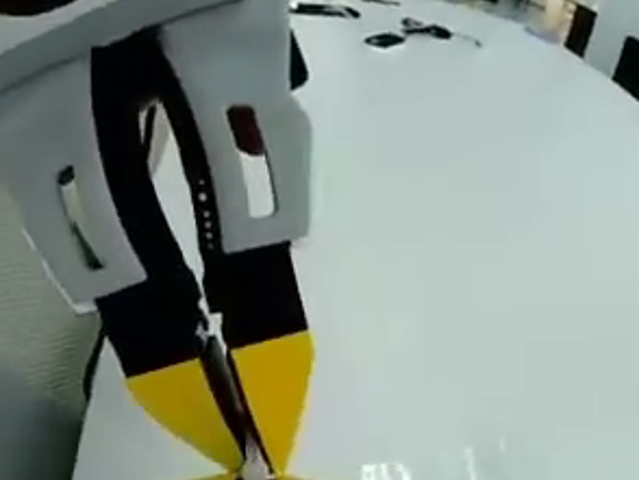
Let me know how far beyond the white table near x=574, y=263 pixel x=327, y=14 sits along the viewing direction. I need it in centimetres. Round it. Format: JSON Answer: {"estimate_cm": 54}
